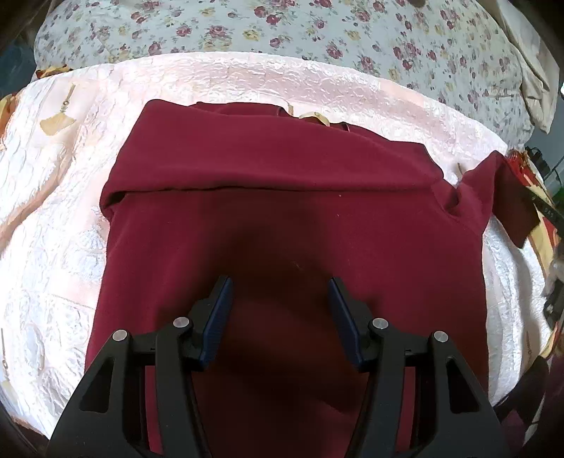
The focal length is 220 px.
The spot at (256, 303) and the maroon garment at (282, 218) sit about 2.4 inches from each other.
The distance between the lens and the maroon garment at (282, 218) is 5.8 inches.
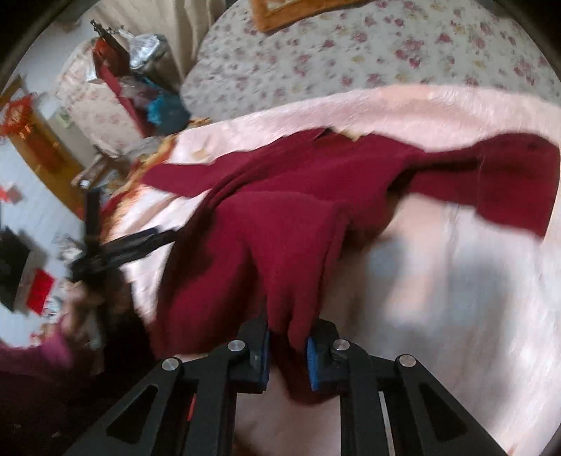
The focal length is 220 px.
The bedspread at (455, 280) and the spot at (163, 178) sit about 26.5 inches from each other.
The distance between the lens and the spot at (337, 155) is 12.6 inches.
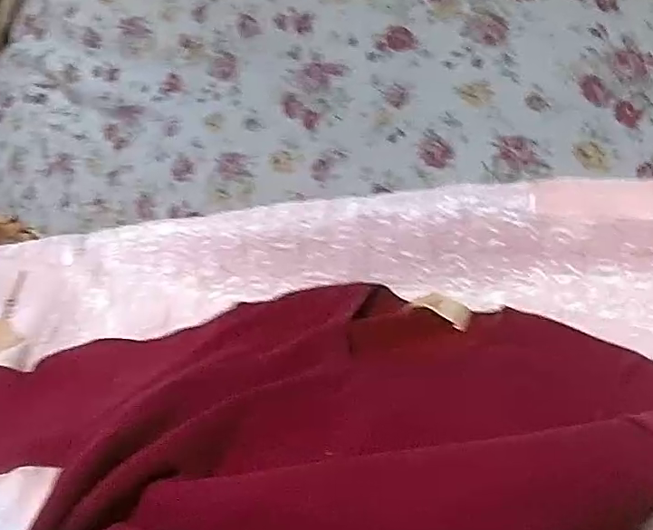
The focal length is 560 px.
The floral quilt at (448, 69) and the spot at (326, 328) sit about 9.2 inches from each other.
The distance between the lens and the floral quilt at (448, 69) is 17.0 inches.
